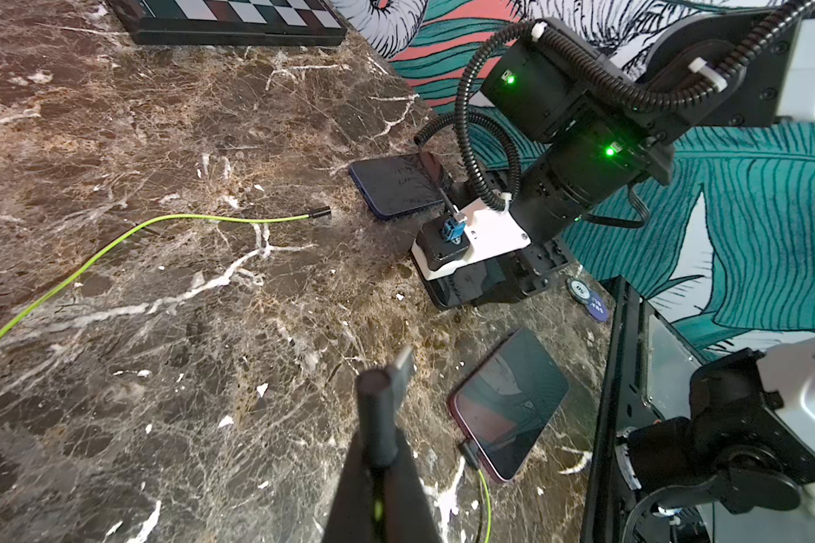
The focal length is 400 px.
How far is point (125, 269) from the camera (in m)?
0.260
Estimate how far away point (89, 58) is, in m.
0.341
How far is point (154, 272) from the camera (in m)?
0.269
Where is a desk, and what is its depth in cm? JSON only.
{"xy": [125, 124], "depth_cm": 32.3}
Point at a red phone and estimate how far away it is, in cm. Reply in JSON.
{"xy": [510, 402], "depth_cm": 35.8}
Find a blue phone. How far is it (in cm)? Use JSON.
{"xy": [396, 184], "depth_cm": 45.7}
